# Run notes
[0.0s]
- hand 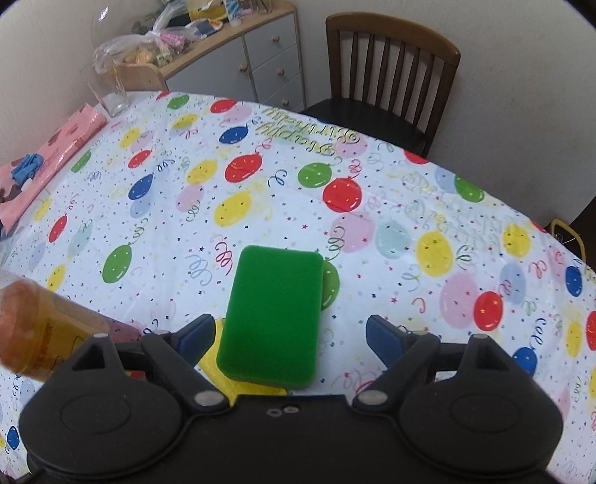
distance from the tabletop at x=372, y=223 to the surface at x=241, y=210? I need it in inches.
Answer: Around 5.4 in
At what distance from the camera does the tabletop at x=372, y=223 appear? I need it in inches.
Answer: Around 10.6 in
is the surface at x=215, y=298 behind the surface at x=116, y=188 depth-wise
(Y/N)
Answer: N
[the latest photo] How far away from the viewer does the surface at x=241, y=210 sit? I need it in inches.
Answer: Around 11.5 in
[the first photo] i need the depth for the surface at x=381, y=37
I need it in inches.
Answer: Around 25.9 in
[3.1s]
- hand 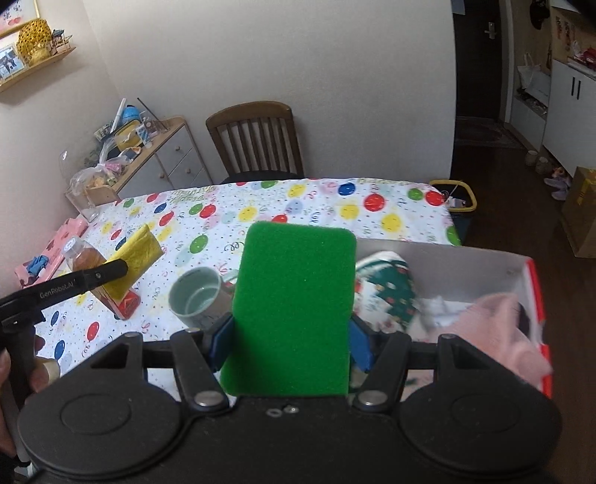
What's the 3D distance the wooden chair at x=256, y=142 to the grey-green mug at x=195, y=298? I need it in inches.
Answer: Around 40.6 in
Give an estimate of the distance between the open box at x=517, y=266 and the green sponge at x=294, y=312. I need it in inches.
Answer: Around 12.1 in
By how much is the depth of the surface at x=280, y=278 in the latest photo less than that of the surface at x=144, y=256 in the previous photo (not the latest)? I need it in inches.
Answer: 5.6 in
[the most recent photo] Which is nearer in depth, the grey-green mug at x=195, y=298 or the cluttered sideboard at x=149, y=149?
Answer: The grey-green mug
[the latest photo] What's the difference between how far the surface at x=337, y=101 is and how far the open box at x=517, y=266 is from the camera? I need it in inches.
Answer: Around 31.5 in
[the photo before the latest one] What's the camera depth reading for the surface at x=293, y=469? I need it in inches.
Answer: Around 1.5 in
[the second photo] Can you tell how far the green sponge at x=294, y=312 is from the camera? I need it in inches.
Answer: Around 5.2 in
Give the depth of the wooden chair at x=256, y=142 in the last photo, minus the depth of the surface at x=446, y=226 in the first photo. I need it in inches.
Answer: 39.2 in
